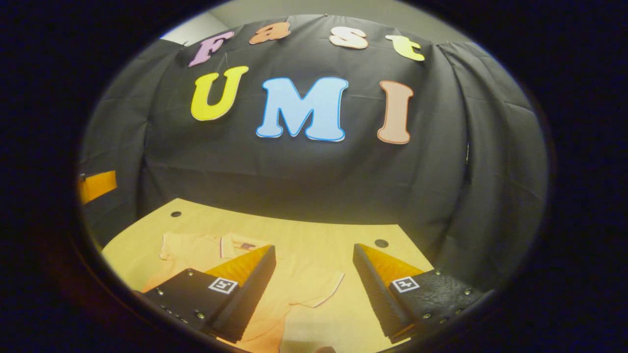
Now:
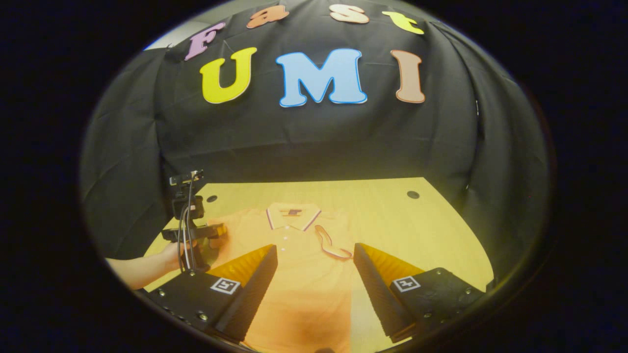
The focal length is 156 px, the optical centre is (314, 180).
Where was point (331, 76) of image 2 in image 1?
[312, 108]
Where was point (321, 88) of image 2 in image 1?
[299, 121]
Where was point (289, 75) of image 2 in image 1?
[270, 103]
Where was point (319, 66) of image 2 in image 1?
[301, 96]
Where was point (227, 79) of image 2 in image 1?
[215, 97]
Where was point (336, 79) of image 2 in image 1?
[316, 112]
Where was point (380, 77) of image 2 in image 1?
[363, 113]
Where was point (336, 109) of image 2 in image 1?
[311, 145]
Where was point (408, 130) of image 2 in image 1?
[385, 173]
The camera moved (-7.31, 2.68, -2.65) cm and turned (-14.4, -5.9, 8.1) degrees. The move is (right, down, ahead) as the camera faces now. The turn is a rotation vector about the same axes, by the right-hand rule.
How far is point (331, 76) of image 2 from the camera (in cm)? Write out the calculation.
Match in image 1: (312, 108)
Lens distortion: too large to triangulate
Depth by eye: about 47.8 cm
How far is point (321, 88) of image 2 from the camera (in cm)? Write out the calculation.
Match in image 1: (299, 121)
Lens distortion: too large to triangulate
Depth by eye: about 51.1 cm
